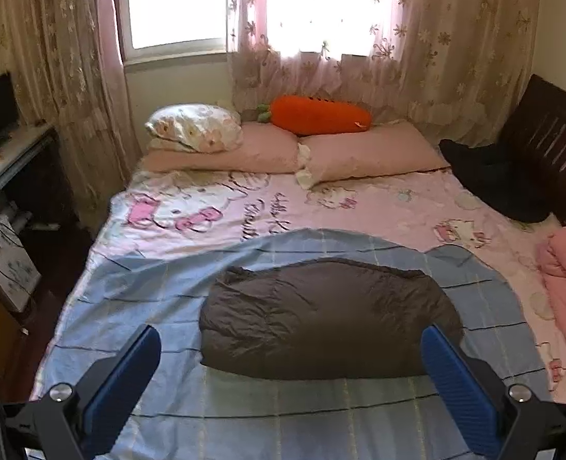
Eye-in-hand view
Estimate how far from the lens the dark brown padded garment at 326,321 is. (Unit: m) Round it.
0.61
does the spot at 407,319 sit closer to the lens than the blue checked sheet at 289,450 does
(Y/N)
N
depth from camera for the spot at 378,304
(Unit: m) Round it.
0.65
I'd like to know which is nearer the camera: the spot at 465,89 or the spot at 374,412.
spot at 374,412
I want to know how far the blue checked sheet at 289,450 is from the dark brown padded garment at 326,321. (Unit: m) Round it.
0.28
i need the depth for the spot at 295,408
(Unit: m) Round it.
0.59
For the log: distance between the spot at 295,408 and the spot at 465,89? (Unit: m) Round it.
1.65
